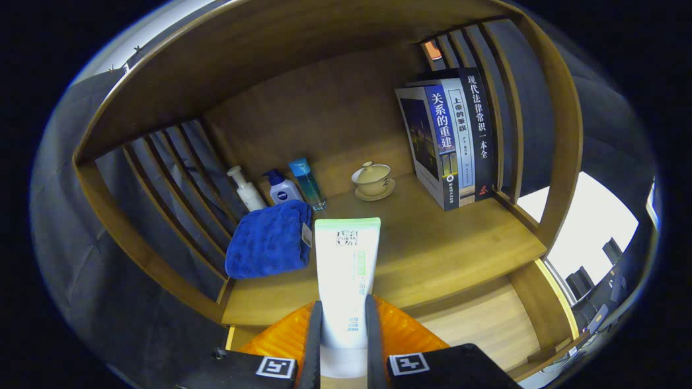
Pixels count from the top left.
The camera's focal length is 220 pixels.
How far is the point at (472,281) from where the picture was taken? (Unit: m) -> 0.22 m
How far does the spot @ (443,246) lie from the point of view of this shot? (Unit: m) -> 0.30 m
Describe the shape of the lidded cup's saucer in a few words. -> Round and shallow
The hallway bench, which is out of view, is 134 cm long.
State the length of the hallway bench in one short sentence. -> The hallway bench is 134 cm long.
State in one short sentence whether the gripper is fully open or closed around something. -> The gripper is closed around a white tube.
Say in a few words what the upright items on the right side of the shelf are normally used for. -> Reading
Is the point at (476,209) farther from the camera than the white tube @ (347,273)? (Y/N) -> Y
